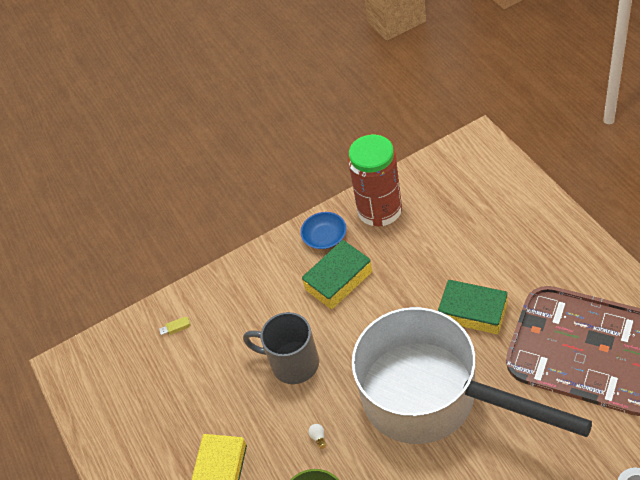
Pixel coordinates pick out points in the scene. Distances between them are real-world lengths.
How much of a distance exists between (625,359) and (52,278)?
157.4 centimetres

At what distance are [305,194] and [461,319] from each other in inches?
44.57

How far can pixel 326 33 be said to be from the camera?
2.86m

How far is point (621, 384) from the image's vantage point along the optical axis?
1325 millimetres

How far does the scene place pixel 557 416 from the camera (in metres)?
1.19

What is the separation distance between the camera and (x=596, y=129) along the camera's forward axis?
2472 mm

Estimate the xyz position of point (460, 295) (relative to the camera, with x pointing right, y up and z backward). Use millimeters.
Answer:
(213, -84, -1420)

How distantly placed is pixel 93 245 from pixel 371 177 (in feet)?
4.06

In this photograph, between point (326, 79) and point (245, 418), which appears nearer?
point (245, 418)

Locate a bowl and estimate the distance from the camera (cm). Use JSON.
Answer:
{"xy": [323, 230], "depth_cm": 156.9}

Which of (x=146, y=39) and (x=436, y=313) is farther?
(x=146, y=39)

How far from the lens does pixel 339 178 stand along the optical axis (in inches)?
98.40

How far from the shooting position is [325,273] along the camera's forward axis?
1477mm

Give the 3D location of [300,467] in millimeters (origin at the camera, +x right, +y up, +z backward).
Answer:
(-28, -322, -1324)

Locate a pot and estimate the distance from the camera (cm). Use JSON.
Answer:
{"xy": [430, 376], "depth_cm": 137.6}

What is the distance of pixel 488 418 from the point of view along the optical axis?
132.7cm

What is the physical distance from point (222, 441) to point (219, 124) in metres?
1.50

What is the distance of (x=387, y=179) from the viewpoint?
147.1cm

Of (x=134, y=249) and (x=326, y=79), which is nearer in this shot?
(x=134, y=249)
